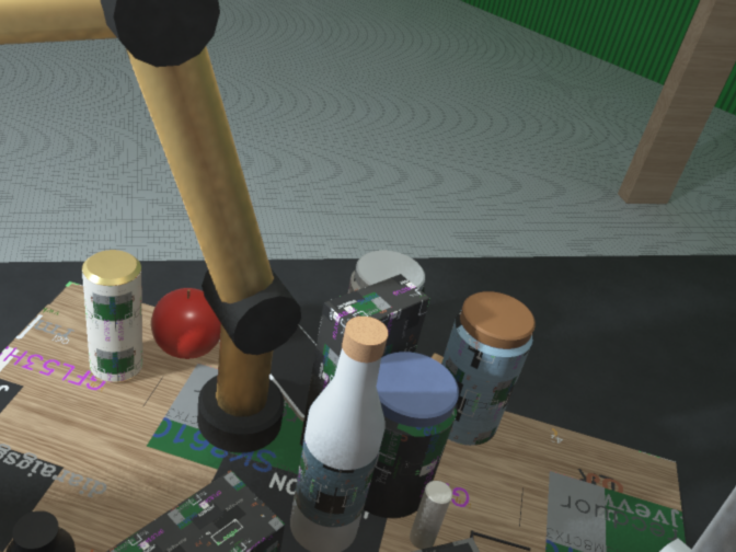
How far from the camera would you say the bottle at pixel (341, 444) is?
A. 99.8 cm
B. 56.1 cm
B
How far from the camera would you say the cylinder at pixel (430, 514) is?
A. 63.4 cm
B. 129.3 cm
A
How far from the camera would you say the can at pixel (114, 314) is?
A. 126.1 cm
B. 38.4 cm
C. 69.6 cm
C
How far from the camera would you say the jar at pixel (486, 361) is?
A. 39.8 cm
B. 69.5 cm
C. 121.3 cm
B
